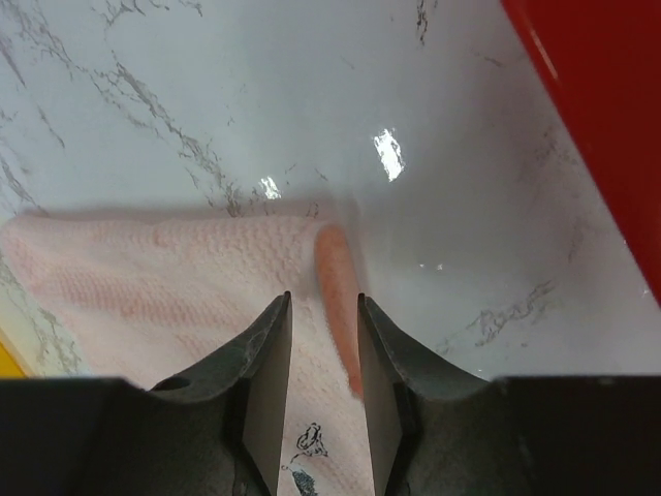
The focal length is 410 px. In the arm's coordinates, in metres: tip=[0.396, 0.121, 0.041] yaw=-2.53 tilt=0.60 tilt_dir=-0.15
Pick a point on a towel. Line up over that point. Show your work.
Towel: pixel (150, 297)
Going straight down, the gripper lands at: (349, 274)
Gap right in the picture ≈ -0.126 m
Gap up in the picture ≈ -0.045 m
Picture right, in the arm's axes = (cos(yaw), sin(yaw)) = (cos(-2.53), sin(-2.53)) = (-0.819, -0.574)
Picture up, in the arm's axes = (-sin(yaw), cos(yaw)) = (0.574, -0.819)
Move = gap right × picture right + gap up × picture up = -0.126 × (-0.819, -0.574) + (-0.045) × (0.574, -0.819) = (0.077, 0.109) m
Goal = tip + move = (0.396, 0.121) + (0.077, 0.109) = (0.473, 0.230) m
Distance to move = √(0.077² + 0.109²) = 0.133 m
Lined up before the move (within 0.02 m)? 0.133 ≥ 0.02, so no
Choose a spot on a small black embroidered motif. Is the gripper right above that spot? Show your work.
Small black embroidered motif: pixel (304, 481)
Going straight down, the gripper lands at: (349, 274)
Gap right in the picture ≈ -0.033 m
Gap up in the picture ≈ -0.170 m
Picture right, in the arm's axes = (cos(yaw), sin(yaw)) = (cos(-2.53), sin(-2.53)) = (-0.819, -0.574)
Picture up, in the arm's axes = (-sin(yaw), cos(yaw)) = (0.574, -0.819)
Move = gap right × picture right + gap up × picture up = -0.033 × (-0.819, -0.574) + (-0.170) × (0.574, -0.819) = (-0.071, 0.158) m
Goal = tip + move = (0.396, 0.121) + (-0.071, 0.158) = (0.325, 0.279) m
Distance to move = √((-0.071)² + 0.158²) = 0.173 m
Lined up (within 0.02 m)? 0.173 ≥ 0.02, so no
